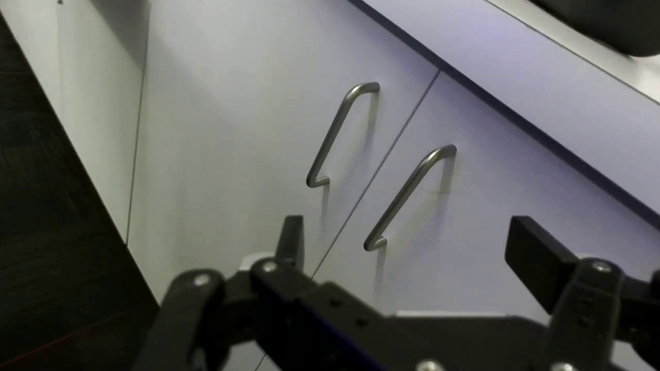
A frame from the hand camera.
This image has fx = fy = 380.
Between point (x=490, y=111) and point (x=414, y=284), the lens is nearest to point (x=490, y=111).
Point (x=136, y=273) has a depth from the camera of 40.0 in.
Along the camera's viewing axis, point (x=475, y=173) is 10.4 in out.
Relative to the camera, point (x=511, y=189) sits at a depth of 9.8 in.
